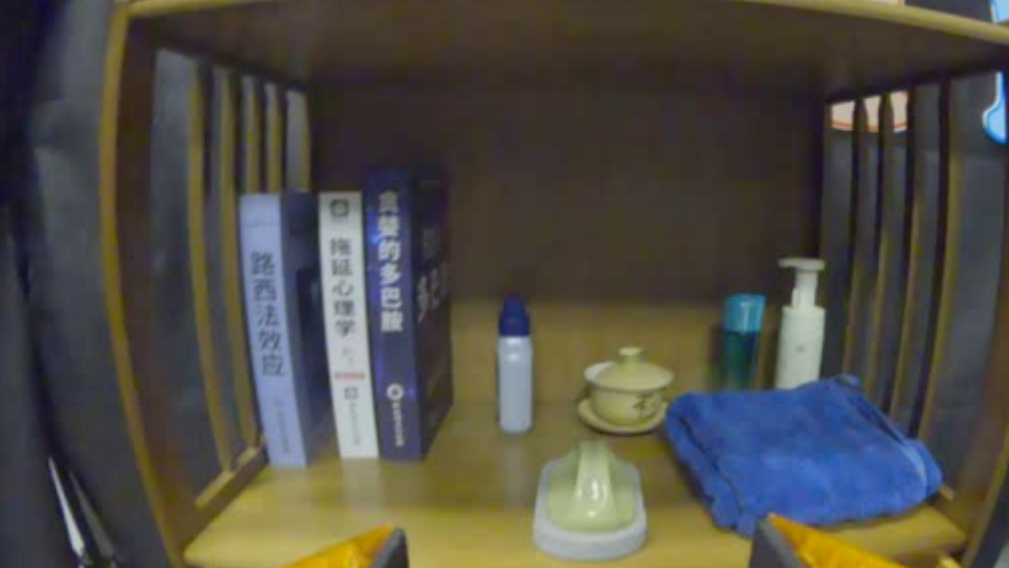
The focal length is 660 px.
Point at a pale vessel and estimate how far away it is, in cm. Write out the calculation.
Position in the image: (590, 502)
Opposite edges: (534, 500), (644, 500)
Apparent span = 644 - 534 = 110 px
True span: about 7.2 cm
Distance = focal length * true span / apparent span = 660 * 7.2 / 110 = 43.2 cm
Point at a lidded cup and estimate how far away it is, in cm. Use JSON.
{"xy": [626, 386], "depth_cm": 57.6}
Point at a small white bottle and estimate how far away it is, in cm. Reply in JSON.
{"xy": [514, 366], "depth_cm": 58.3}
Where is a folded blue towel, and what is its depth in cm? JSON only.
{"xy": [799, 452], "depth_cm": 43.9}
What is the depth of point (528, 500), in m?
0.467
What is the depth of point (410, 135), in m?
0.639
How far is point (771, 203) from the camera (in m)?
0.685
